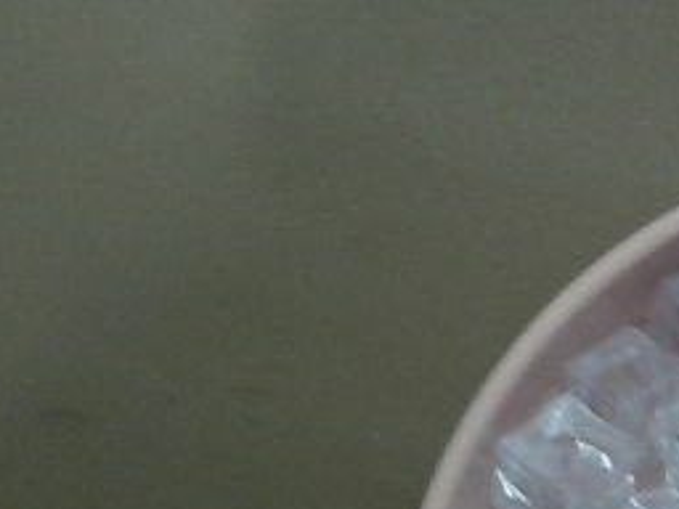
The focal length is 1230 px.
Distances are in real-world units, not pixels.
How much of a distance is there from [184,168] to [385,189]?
53 mm

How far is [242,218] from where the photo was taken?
0.33 m

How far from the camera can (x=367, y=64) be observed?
32.2cm

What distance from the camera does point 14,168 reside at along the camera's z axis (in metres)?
0.34

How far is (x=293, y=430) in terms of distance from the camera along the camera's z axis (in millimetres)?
330

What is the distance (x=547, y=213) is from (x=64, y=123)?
0.13 m

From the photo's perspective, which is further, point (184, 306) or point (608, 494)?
point (184, 306)

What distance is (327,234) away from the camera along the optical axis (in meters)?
0.33

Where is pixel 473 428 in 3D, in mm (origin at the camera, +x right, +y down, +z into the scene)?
(28, 36, 254)

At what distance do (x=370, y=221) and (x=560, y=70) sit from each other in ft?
0.21

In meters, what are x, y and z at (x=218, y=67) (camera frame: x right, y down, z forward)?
(-0.031, -0.049, 0.327)

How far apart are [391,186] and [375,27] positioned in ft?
0.14

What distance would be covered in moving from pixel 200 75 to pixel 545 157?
0.304 ft

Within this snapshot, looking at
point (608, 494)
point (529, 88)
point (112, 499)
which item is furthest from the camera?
point (112, 499)

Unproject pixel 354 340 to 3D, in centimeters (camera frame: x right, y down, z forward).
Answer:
(0.4, 2.3, 32.6)

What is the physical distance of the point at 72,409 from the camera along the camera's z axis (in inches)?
13.29

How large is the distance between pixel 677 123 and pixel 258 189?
0.11 meters

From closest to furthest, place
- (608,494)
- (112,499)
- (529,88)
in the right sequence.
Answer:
(608,494), (529,88), (112,499)

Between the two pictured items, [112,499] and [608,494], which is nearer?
[608,494]

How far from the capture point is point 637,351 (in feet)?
0.86

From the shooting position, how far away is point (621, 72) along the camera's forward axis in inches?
12.29

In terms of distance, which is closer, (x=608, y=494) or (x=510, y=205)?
(x=608, y=494)

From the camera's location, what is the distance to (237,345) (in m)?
0.33
